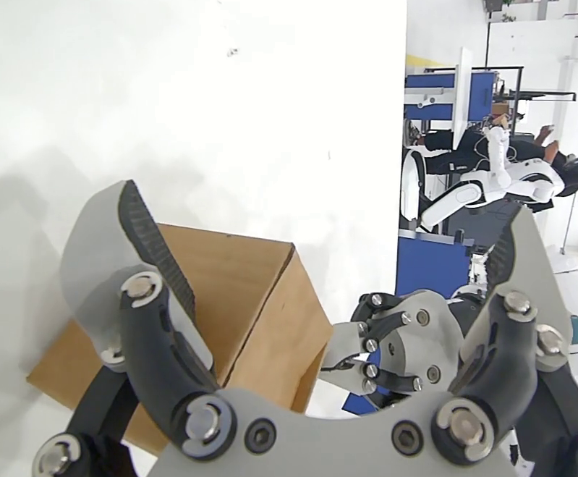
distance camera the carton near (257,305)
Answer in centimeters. The carton near (257,305) has a depth from the camera of 12.1 cm.
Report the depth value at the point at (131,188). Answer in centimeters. The point at (131,188) appears at a camera distance of 10.0 cm.
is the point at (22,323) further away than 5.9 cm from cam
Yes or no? yes
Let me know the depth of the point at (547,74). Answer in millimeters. The range from the camera to the point at (547,74) is 4930 mm.
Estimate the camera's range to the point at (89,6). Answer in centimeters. Relative to the camera, the point at (89,6) sits at a depth of 13.4 cm.
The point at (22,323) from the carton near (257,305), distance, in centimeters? distance from the point at (22,323) to the carton near (257,305) is roughly 9.2 cm
